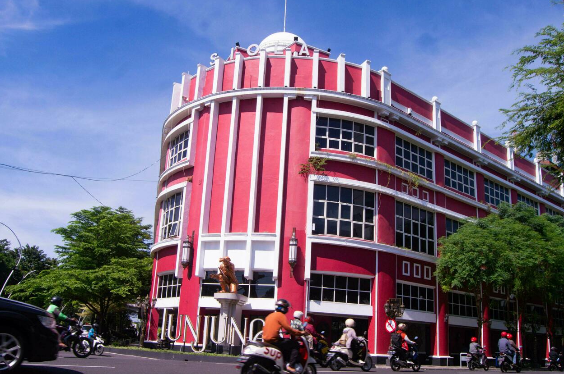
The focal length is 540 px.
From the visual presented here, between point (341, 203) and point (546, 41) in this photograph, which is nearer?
point (546, 41)

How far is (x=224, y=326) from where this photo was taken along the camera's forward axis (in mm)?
24098

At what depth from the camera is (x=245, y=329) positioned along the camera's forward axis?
25388 mm

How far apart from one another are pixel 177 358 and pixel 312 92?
14.3 metres

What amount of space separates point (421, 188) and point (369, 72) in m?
7.27

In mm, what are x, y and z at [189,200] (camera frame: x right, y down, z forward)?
(-4889, 727, 28392)

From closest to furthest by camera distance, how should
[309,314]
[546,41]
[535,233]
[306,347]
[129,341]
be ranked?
[306,347], [546,41], [309,314], [535,233], [129,341]

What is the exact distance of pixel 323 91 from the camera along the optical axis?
27369 mm

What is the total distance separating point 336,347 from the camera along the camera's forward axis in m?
17.5

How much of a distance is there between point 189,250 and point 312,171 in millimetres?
7238

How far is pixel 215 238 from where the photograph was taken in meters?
26.3

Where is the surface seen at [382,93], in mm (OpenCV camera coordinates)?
(5465, -5109, 29284)

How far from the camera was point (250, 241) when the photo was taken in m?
25.6

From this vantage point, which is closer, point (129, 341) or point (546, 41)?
point (546, 41)

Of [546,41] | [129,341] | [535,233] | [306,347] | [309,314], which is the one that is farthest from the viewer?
[129,341]

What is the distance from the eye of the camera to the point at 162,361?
17.3 m

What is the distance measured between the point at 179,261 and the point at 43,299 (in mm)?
17402

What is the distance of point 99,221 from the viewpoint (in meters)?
39.9

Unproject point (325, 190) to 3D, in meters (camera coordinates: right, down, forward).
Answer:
(2.17, 0.17, 26.63)

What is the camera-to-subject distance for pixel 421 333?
2915 centimetres

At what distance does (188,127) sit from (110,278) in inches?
484

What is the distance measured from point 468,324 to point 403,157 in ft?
35.2

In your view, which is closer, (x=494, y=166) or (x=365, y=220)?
(x=365, y=220)
